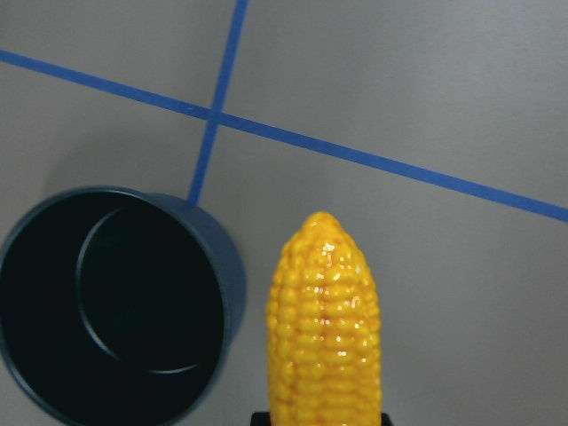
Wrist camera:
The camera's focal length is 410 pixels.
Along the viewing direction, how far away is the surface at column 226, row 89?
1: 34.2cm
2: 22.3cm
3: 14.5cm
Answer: 1: 34.2cm
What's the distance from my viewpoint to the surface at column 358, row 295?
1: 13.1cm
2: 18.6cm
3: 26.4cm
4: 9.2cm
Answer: 1: 13.1cm
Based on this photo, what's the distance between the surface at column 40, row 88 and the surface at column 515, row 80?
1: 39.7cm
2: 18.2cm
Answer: 1: 39.7cm
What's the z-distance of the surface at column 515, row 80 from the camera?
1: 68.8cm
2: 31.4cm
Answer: 2: 31.4cm
